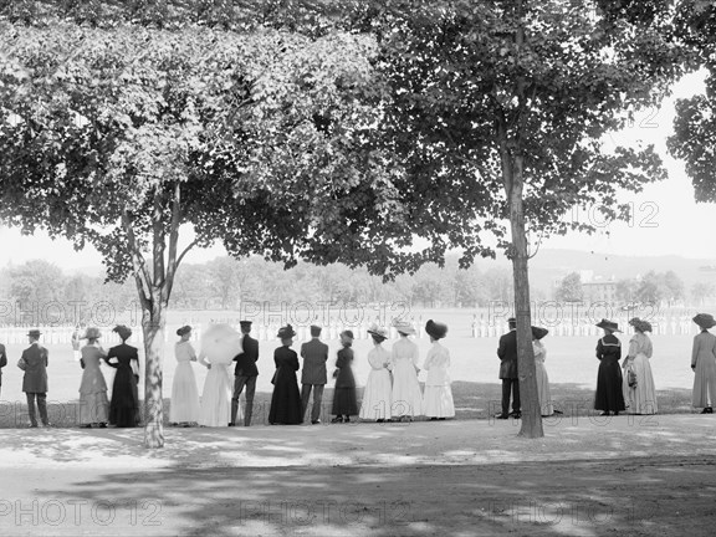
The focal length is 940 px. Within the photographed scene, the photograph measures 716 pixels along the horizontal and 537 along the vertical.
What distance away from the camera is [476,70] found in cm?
1484

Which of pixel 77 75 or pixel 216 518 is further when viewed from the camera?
pixel 77 75

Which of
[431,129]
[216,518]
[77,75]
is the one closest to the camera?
[216,518]

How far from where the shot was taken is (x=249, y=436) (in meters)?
15.2

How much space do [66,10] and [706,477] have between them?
428 inches

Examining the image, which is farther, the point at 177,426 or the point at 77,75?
the point at 177,426

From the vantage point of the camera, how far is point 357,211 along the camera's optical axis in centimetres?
1548

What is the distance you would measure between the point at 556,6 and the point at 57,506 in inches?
394

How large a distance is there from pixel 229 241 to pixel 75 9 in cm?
453

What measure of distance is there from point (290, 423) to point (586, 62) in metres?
8.13

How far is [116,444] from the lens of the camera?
48.1 feet

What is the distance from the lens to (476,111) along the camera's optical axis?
1538 cm

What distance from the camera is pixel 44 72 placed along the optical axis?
12.6 meters

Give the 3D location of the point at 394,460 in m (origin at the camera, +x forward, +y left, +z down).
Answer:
(12.91, -0.50, 2.64)

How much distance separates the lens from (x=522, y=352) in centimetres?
1512

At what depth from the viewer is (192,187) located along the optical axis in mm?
15065

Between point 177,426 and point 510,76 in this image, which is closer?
point 510,76

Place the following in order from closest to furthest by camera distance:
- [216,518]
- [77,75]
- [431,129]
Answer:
[216,518] → [77,75] → [431,129]

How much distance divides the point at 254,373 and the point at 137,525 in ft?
26.9

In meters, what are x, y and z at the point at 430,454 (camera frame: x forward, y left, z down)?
(13.26, -1.03, 2.62)

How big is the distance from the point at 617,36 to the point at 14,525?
36.1 feet

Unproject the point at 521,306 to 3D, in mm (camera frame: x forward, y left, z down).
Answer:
(15091, -2626, 609)

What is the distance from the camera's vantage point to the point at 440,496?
10.3m
